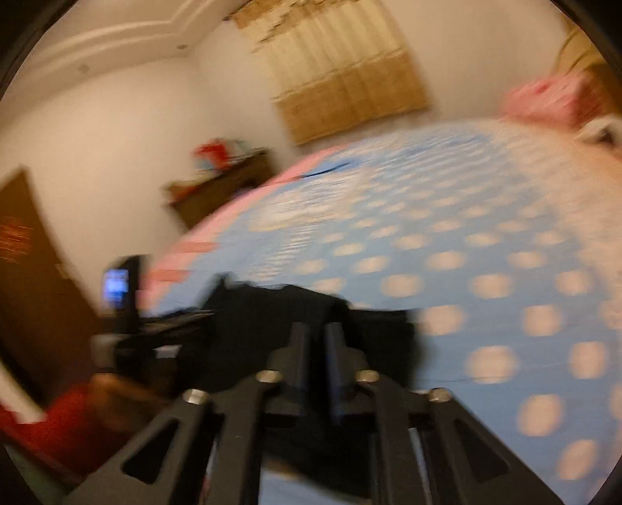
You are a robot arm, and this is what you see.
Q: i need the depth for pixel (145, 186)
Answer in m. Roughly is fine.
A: 1.88
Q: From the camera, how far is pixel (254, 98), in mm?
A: 2190
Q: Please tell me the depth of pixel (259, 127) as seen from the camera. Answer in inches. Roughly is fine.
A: 96
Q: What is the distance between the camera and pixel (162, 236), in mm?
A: 2060
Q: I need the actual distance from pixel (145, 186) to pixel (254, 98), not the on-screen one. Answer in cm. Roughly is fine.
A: 156
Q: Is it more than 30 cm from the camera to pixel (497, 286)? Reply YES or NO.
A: NO
